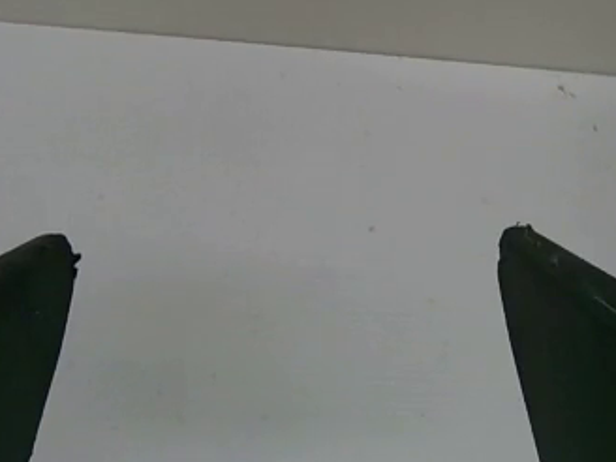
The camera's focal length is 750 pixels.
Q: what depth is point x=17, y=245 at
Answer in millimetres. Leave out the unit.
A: 449
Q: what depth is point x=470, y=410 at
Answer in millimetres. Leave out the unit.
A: 409
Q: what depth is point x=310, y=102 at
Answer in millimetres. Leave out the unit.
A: 536
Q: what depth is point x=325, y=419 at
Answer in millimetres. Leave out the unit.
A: 401
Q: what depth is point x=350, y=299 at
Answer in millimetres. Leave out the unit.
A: 443
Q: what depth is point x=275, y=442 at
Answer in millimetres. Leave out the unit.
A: 392
